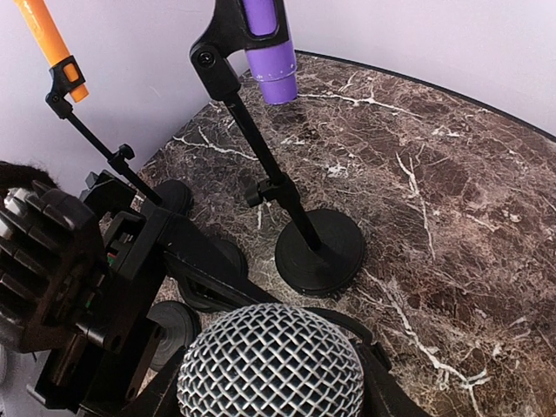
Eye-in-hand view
Query: Hey, which is nearer the camera, the surface at 265,229 or the surface at 292,22?
Result: surface at 265,229
Query: What depth does the camera see the surface at 271,21 at (centimeters)?
Result: 14.7
Query: Depth-wise, which is further back, the surface at 376,262 or the surface at 97,329?
Result: surface at 376,262
Query: the surface at 376,332 further from lens than the surface at 443,104
Result: Nope
